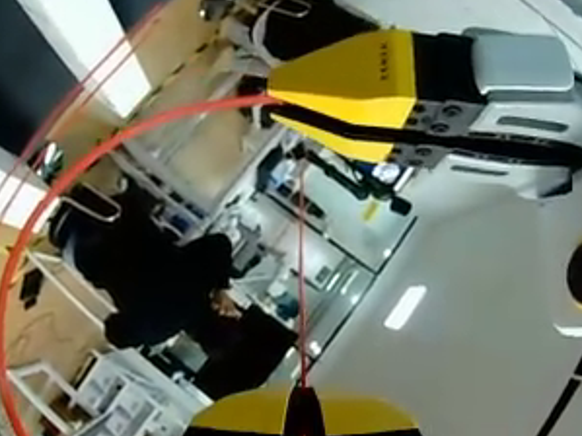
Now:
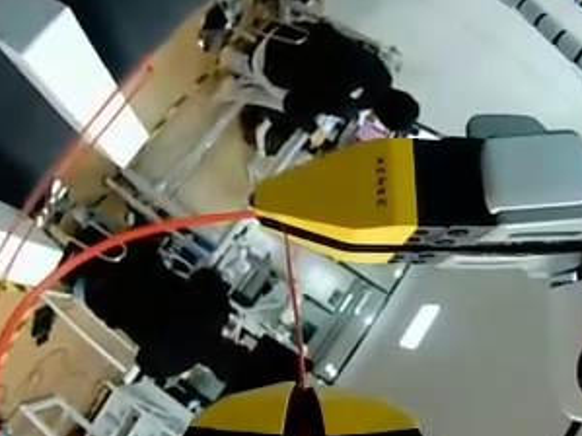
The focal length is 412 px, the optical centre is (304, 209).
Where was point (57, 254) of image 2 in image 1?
[54, 199]
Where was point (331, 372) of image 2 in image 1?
[316, 350]
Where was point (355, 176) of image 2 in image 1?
[360, 60]
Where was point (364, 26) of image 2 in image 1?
[365, 4]
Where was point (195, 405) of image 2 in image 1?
[179, 377]
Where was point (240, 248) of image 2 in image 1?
[231, 216]
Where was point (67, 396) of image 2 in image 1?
[52, 362]
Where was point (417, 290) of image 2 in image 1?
[404, 271]
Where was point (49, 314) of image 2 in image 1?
[38, 277]
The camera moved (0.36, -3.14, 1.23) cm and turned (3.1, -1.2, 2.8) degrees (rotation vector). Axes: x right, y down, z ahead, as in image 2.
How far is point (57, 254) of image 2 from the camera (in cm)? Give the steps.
Same point in image 1: (54, 199)
Lens distortion: too large to triangulate
Estimated depth: about 49.4 cm
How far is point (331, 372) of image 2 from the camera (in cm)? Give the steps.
Same point in image 1: (316, 350)
Lens distortion: too large to triangulate
Estimated depth: about 597.5 cm
